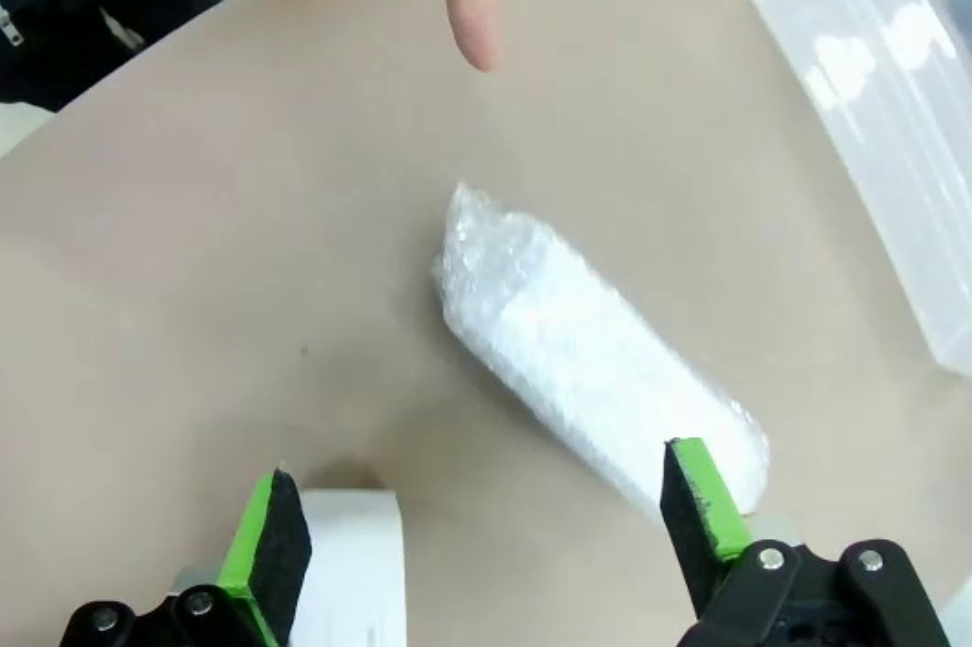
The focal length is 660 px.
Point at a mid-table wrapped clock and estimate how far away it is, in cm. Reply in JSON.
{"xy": [597, 359], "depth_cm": 24.4}
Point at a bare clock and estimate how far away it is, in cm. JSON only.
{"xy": [347, 596], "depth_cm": 23.8}
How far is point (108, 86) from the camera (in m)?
0.308
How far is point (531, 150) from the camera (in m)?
0.326
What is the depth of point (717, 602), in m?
0.082
